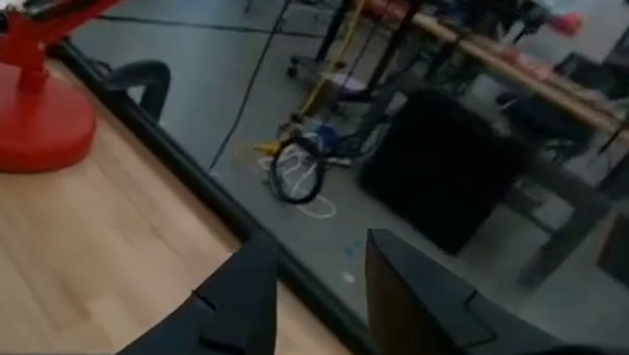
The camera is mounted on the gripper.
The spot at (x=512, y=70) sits 236.2 cm from the camera.
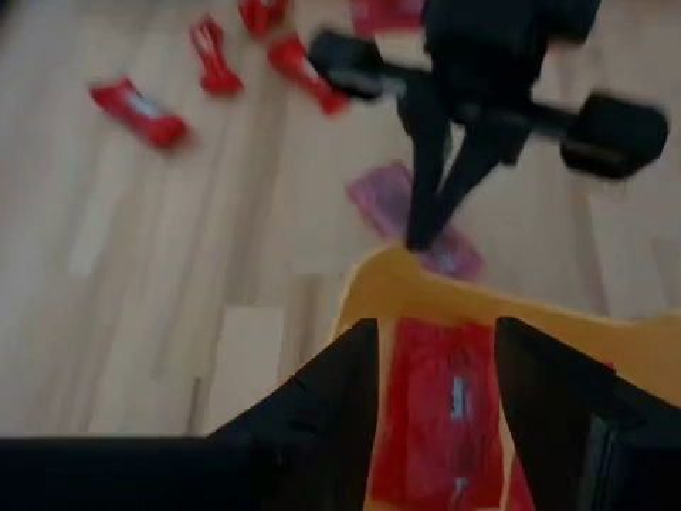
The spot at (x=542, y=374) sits 7.4 cm from the camera.
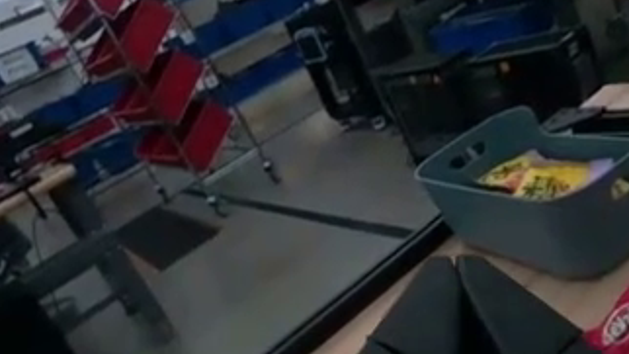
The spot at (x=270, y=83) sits 525.7 cm from the camera.
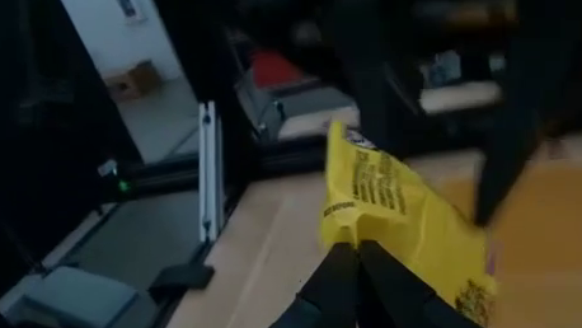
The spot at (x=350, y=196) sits 11.0 cm from the camera.
